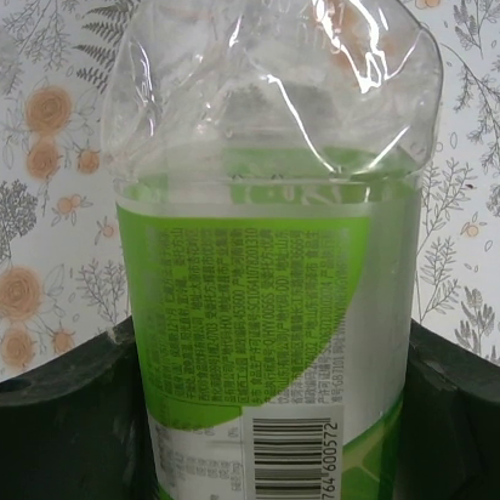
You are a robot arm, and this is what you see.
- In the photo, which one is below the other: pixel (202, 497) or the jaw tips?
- pixel (202, 497)
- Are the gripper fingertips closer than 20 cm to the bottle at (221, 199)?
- yes
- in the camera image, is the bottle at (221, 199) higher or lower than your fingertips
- higher
